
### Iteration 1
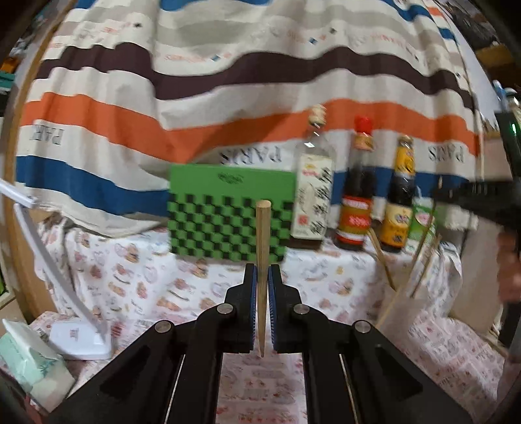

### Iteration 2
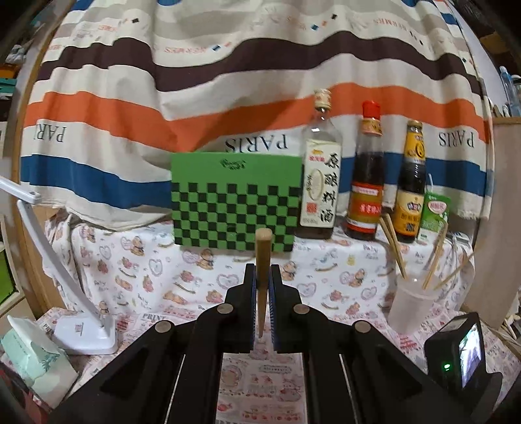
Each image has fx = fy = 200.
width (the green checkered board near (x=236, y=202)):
175 mm
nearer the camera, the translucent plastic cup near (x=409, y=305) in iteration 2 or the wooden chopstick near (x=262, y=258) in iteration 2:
the wooden chopstick
